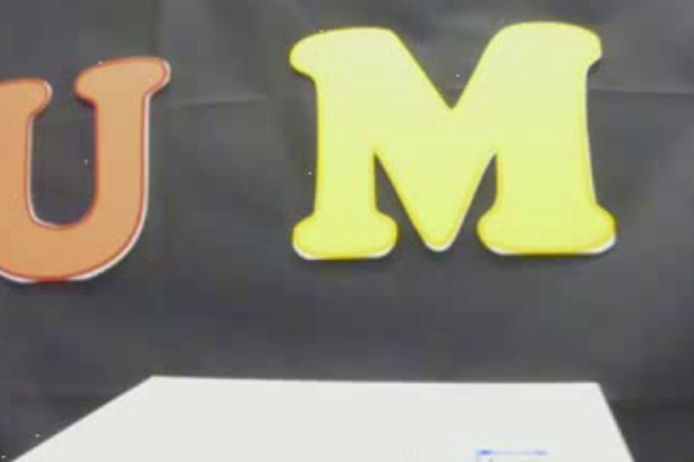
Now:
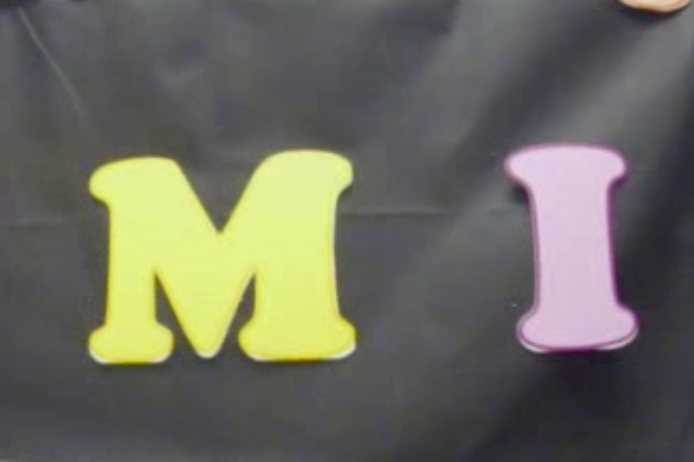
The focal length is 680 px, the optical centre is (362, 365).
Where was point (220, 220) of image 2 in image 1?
[451, 93]
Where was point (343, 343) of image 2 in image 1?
[602, 235]
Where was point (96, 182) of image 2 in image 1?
[299, 54]
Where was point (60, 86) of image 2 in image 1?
out of view
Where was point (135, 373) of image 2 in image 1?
[347, 274]
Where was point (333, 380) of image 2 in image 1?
[583, 281]
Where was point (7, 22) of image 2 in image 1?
out of view
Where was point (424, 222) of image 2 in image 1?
[683, 104]
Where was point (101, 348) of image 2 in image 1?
[308, 241]
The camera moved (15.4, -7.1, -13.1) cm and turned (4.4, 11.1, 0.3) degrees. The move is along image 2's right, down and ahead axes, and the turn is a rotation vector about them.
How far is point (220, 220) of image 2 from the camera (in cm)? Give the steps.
Same point in image 1: (451, 93)
Lens distortion: too large to triangulate
Estimated depth ≈ 87.7 cm
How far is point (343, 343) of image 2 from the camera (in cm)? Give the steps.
Same point in image 1: (602, 235)
Lens distortion: too large to triangulate
Estimated depth ≈ 89.8 cm
